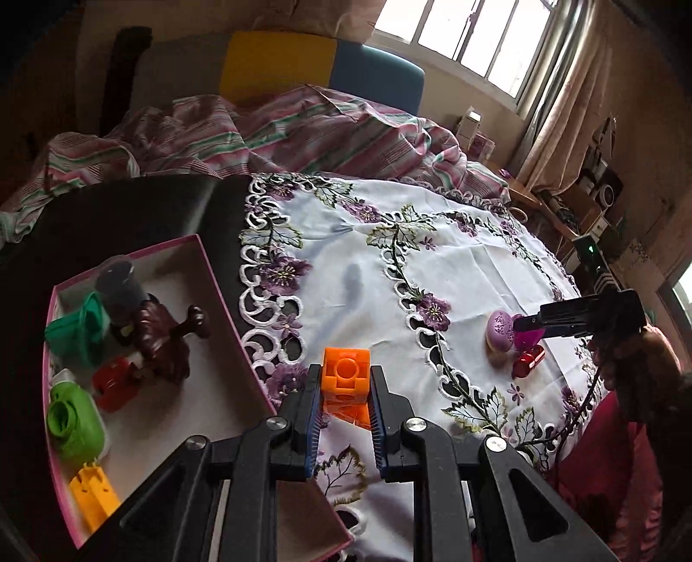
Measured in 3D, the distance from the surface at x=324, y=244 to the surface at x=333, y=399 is 0.252 metres.
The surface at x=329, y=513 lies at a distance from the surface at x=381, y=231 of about 0.348 metres.
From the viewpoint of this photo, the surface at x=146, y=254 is 0.215 metres away.
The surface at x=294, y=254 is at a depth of 0.305 metres.
